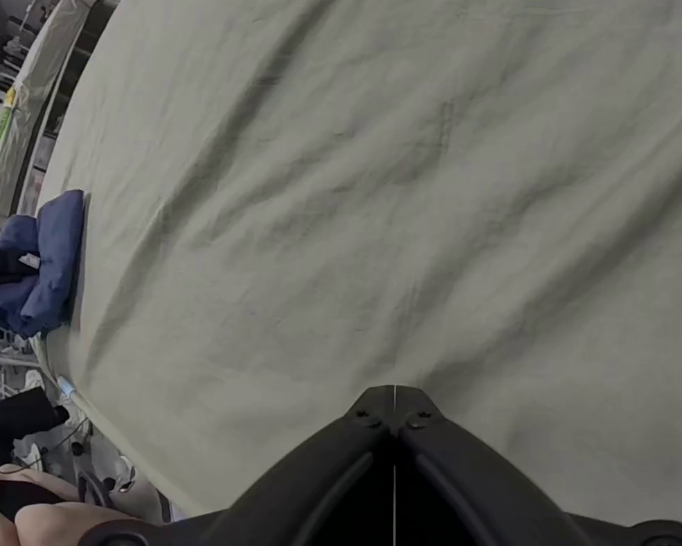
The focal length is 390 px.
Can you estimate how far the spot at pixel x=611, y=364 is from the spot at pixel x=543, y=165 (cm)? about 8.0 cm
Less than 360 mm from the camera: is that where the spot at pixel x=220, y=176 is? yes
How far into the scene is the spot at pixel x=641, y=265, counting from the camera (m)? about 0.111 m
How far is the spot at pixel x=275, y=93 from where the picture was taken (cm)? about 23.4 cm
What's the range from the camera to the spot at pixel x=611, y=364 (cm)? about 11.4 cm
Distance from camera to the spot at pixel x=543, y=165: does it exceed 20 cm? no
